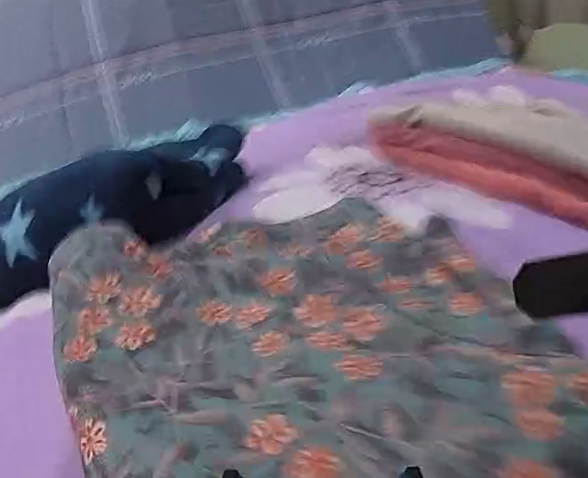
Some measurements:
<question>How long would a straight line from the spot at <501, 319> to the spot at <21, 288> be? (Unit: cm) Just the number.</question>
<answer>38.2</answer>
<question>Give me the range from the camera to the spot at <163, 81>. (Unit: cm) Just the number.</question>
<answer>88.5</answer>
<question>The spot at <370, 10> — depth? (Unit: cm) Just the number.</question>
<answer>103.8</answer>
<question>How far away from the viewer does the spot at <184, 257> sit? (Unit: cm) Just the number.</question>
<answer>30.2</answer>
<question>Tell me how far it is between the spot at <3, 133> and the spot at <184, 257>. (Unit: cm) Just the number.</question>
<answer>69.1</answer>
